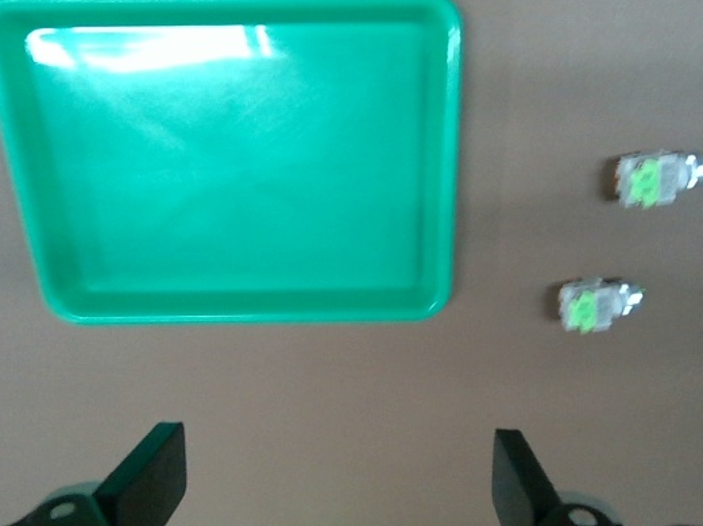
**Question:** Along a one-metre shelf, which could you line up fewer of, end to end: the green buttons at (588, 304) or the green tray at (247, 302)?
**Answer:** the green tray

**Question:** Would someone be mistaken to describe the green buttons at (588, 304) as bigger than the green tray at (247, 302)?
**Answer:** yes

